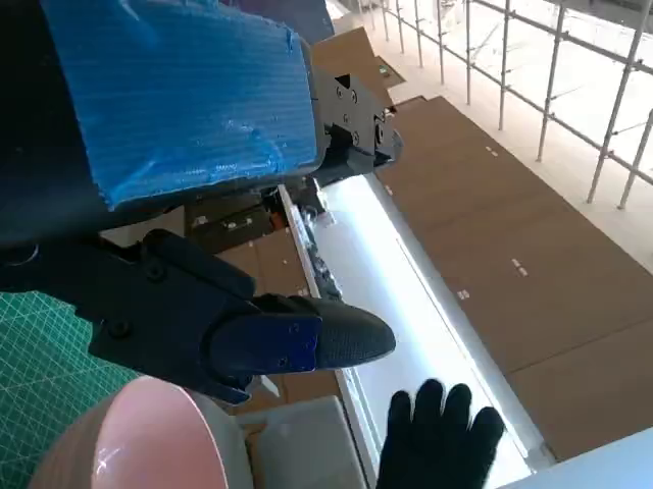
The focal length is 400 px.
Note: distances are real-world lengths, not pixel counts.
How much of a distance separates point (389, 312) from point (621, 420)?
128.1 centimetres

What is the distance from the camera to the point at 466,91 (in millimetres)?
4016

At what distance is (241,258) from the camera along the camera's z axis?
288.2 cm

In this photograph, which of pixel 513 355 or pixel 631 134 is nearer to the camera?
pixel 513 355

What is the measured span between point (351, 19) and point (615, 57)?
345.9cm

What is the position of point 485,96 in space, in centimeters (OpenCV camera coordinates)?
(157.1, -148.3, 390.7)

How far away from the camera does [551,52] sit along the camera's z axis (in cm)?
318.5

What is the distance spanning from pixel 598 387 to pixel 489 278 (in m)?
0.717

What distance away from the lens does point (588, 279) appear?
2018 mm

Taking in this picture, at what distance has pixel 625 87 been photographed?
2683 mm

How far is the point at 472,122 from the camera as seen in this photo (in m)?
3.219

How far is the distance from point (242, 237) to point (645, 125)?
2.922 meters

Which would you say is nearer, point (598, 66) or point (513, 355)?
point (513, 355)

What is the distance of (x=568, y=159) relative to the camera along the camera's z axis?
10.311 feet

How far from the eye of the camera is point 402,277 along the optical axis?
8.989 ft

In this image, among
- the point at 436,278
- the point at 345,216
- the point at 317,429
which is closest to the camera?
the point at 317,429

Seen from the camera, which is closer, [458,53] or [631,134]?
[631,134]

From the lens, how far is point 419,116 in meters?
3.486

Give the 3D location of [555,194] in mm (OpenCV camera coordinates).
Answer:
(1434, -330, 2474)

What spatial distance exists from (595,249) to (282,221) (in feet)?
6.865

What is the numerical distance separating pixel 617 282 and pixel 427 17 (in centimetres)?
376.3

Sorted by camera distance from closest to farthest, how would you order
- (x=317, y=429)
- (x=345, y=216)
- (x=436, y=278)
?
(x=317, y=429), (x=436, y=278), (x=345, y=216)

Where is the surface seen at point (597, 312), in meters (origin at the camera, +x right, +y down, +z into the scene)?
(1.297, 0.311, 1.888)
